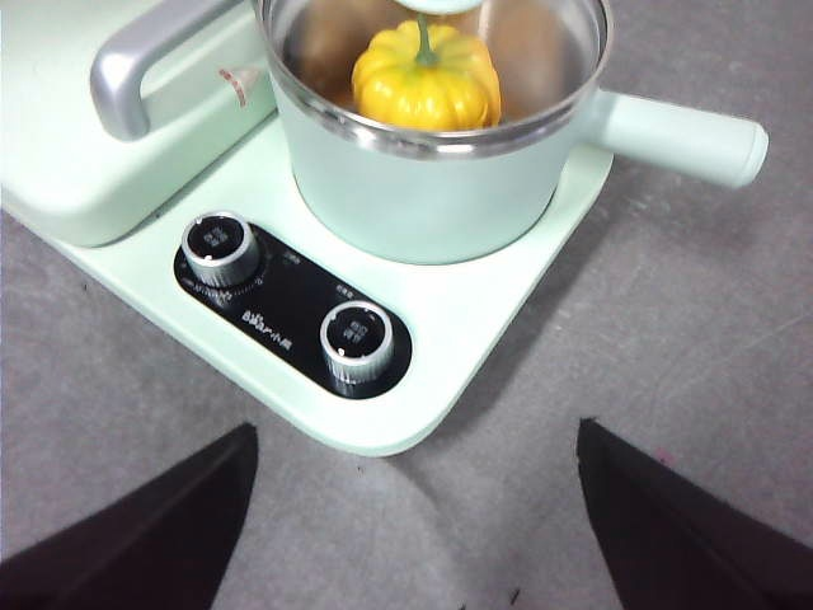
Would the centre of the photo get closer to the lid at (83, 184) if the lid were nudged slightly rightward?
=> yes
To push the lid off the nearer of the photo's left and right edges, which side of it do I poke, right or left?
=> right
